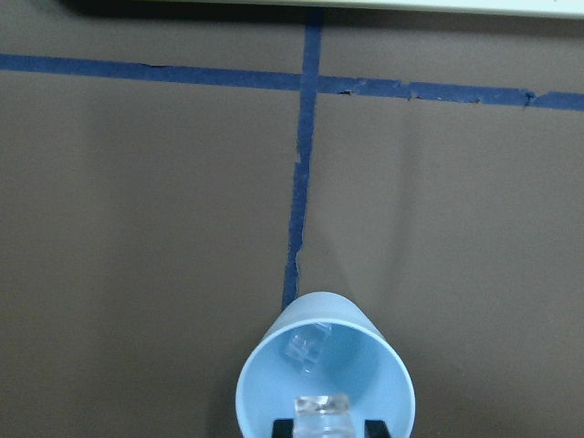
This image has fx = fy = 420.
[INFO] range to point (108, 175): 260mm
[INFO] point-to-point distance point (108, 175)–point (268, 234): 106mm
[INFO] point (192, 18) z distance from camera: 248mm
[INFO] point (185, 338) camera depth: 266mm
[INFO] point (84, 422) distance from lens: 276mm
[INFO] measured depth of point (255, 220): 257mm
